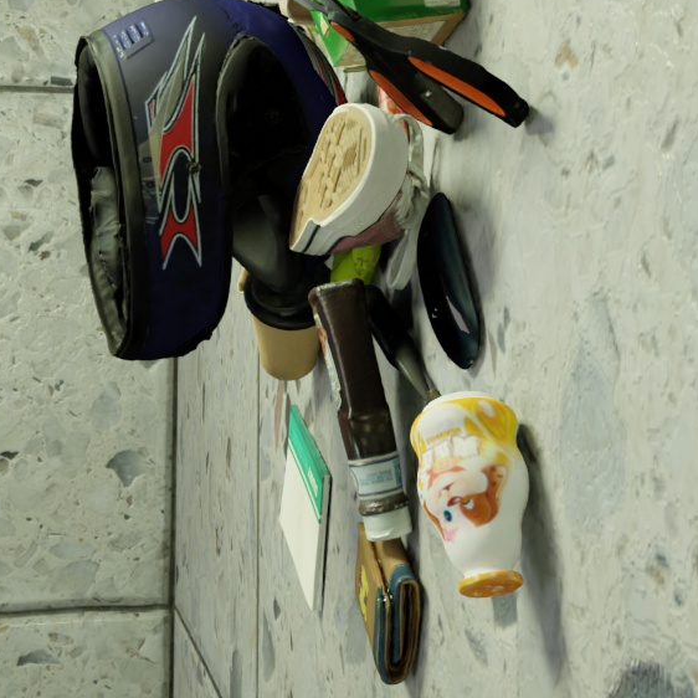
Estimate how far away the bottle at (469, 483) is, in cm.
63.7
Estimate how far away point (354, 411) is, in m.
0.844
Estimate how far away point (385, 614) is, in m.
0.864
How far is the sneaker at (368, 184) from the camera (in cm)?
82.7
